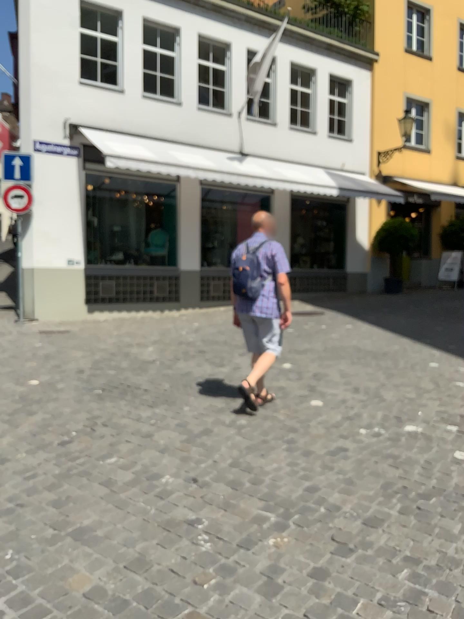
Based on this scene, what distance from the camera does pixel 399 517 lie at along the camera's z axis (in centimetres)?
266

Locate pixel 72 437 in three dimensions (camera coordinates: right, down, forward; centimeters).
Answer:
(-113, 92, 369)

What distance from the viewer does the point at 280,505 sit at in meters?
2.75

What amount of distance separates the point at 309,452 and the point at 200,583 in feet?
4.86

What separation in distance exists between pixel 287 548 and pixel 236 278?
2328 millimetres

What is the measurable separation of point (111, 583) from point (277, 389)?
295cm

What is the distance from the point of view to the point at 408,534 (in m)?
2.51

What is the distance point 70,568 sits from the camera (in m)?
2.23

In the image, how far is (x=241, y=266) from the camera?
421 cm

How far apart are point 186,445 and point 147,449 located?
0.86 ft

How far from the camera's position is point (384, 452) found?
138 inches

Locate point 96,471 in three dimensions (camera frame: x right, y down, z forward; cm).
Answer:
(-83, 99, 317)

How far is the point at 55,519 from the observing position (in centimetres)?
262

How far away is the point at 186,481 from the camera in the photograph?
9.93ft

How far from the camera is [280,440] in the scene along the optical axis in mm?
3674

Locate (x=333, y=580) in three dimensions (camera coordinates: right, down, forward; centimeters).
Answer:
(41, 112, 215)
